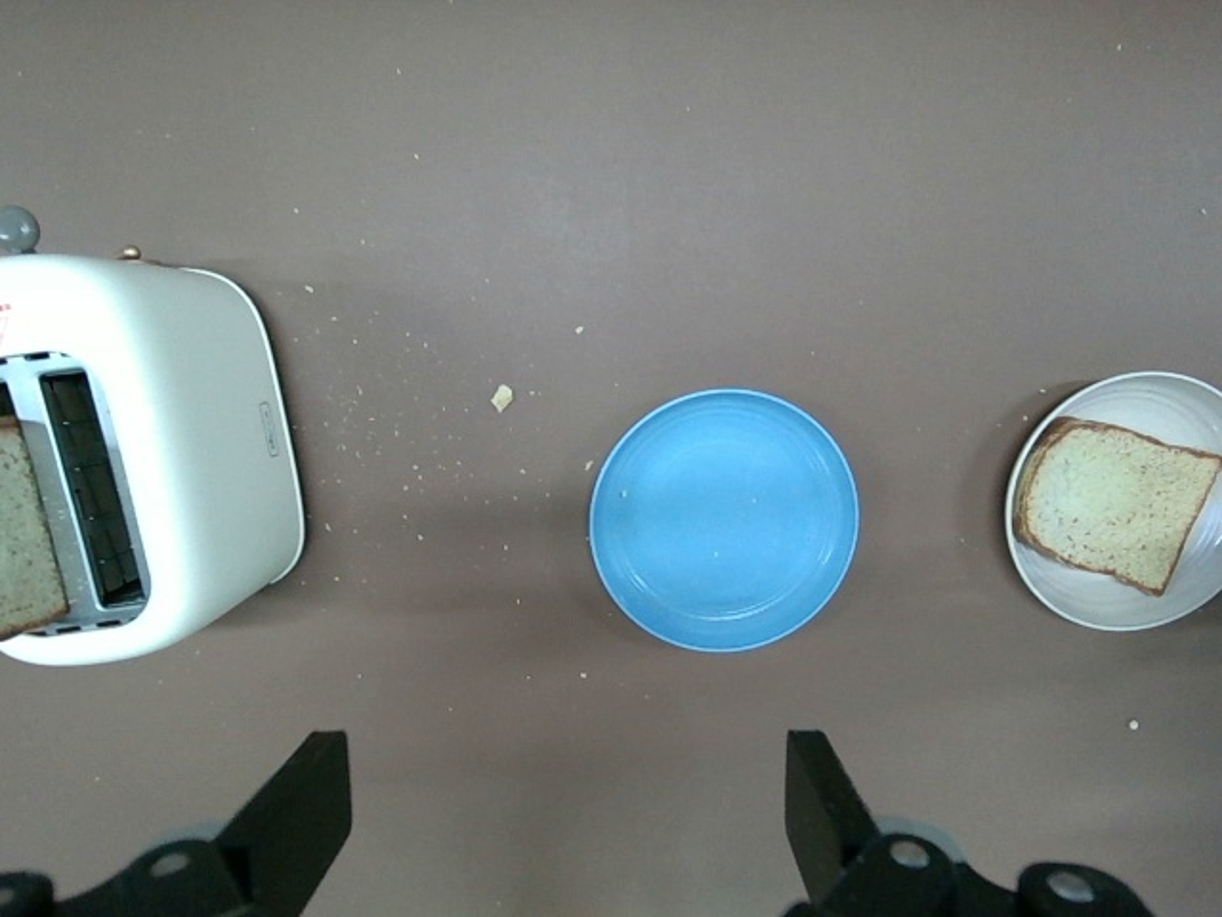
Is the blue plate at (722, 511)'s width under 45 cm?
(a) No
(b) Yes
b

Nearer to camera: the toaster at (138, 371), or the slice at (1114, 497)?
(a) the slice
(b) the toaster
b

